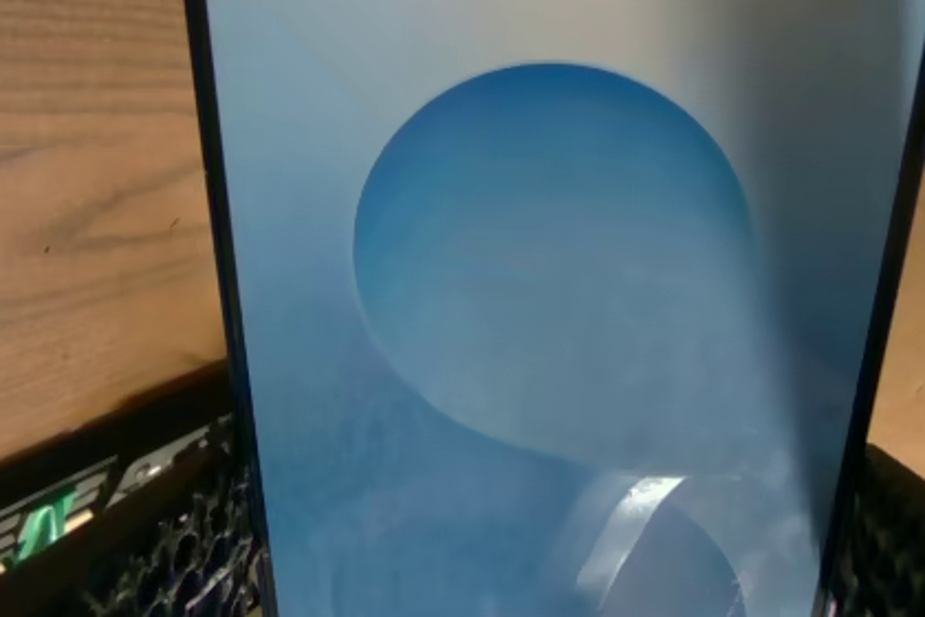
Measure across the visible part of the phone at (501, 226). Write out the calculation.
Physical size ~ 7.3 cm
Opposite edges: (214, 226), (908, 226)
Size in pixels = 908 - 214 = 694 px
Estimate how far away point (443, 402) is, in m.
0.08
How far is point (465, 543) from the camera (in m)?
0.09
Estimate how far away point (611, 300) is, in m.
0.08
